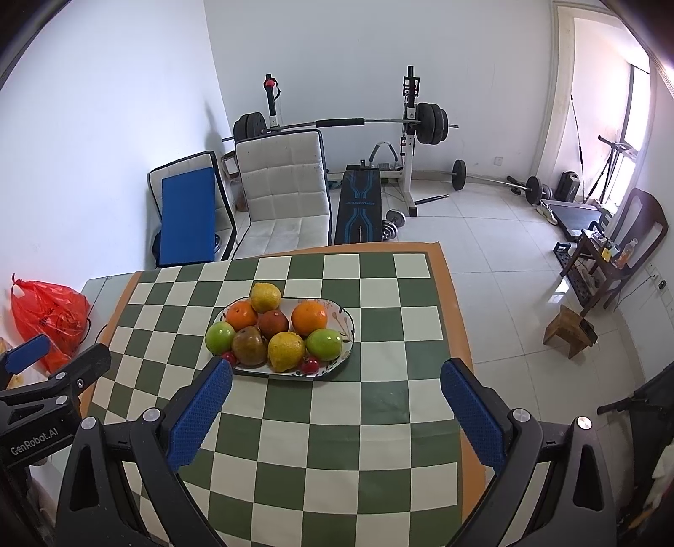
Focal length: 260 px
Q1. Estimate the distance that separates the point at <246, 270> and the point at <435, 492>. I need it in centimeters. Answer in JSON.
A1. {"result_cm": 59.8}

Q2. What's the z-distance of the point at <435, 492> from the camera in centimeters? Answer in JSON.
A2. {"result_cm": 27.8}

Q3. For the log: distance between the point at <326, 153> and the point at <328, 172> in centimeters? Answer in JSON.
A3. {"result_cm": 18.6}

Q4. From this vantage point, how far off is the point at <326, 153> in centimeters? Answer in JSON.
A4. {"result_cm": 204.1}

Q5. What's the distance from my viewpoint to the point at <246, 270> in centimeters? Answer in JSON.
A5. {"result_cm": 59.8}

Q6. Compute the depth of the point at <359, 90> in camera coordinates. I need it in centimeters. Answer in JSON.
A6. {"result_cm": 163.5}

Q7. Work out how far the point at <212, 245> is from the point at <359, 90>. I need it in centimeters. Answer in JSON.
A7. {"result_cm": 166.8}

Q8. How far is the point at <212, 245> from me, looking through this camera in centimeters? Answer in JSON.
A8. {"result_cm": 105.3}

